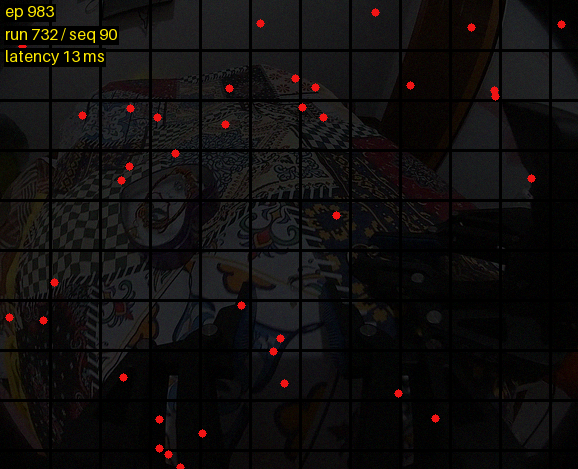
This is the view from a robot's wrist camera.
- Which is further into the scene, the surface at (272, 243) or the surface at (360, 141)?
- The surface at (360, 141).
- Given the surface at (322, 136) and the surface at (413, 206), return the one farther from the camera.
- The surface at (322, 136).
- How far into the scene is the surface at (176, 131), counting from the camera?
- 37.3 cm.
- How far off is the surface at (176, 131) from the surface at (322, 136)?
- 29.6 cm.
